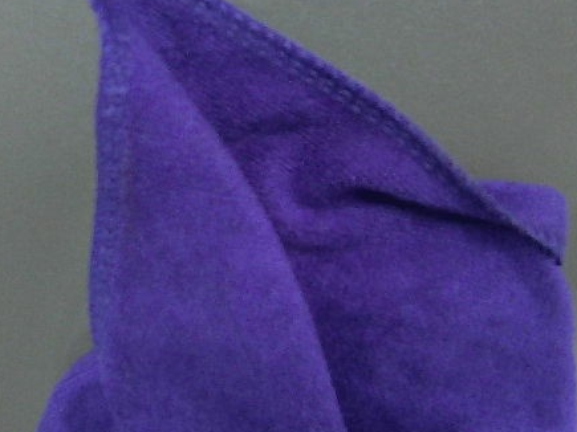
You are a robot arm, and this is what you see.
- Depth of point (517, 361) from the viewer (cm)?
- Maybe 15.0 cm.
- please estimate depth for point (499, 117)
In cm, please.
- 14.6 cm.
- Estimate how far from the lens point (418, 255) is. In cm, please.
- 14.8 cm, roughly.
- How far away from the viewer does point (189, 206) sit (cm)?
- 13.6 cm from the camera.
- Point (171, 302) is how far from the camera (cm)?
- The depth is 14.0 cm.
